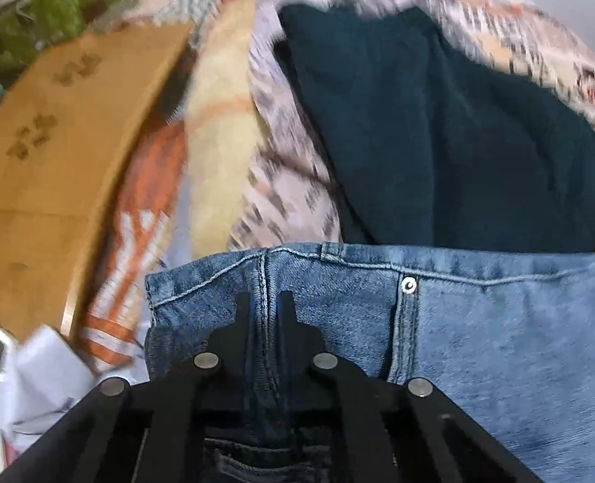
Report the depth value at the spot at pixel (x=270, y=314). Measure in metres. The spot at pixel (x=270, y=314) sits about 0.119 metres away.
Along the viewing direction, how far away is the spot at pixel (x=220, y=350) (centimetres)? 8.5 centimetres.
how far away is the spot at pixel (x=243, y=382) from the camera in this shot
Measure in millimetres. Estimated at 73 millimetres.
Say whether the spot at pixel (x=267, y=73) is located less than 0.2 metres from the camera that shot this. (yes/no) No
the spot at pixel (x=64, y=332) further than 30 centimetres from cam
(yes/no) No
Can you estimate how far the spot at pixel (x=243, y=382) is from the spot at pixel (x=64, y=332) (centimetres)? Around 19.5 centimetres.
